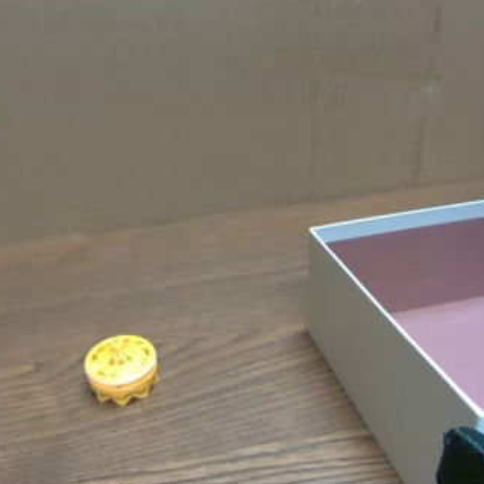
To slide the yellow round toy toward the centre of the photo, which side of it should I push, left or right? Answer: left
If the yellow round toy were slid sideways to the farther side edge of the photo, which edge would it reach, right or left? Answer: right
